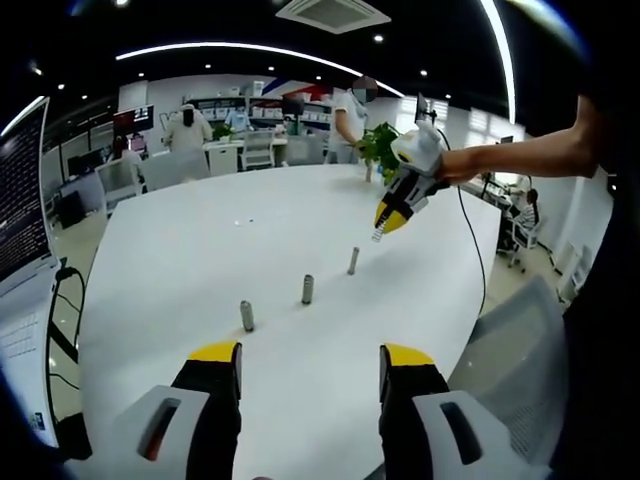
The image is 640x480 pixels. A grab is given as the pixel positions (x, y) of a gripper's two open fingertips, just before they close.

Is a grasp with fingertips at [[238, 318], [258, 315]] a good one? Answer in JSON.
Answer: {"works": true}

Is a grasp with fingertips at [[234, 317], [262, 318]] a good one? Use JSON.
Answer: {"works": true}

